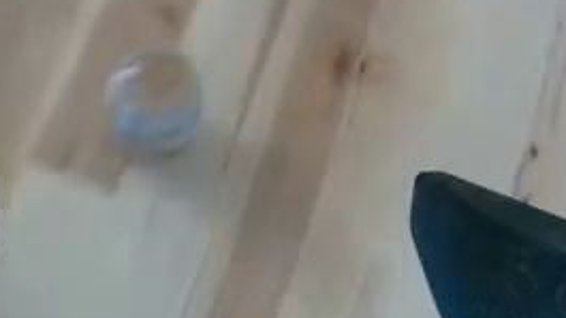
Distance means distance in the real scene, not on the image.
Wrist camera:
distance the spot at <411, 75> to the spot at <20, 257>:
8.3 inches
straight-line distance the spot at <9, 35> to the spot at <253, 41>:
4.9 inches
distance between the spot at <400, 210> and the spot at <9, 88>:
7.7 inches
